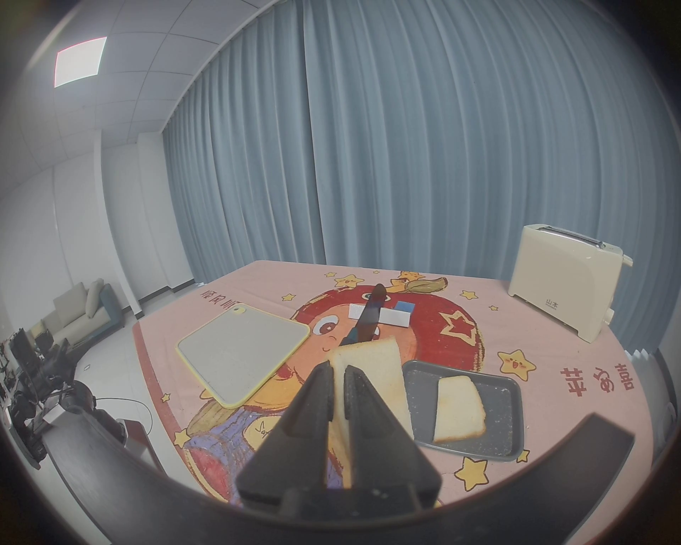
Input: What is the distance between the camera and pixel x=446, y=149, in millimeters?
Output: 686 millimeters
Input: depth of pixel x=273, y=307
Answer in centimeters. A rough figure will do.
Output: 42 centimeters
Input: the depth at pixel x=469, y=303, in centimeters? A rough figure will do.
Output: 33 centimeters
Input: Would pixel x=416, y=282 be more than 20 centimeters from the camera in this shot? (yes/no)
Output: yes
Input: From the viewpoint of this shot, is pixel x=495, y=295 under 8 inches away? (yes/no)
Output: no
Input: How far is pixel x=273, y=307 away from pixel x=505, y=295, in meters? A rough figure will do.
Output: 0.55 meters
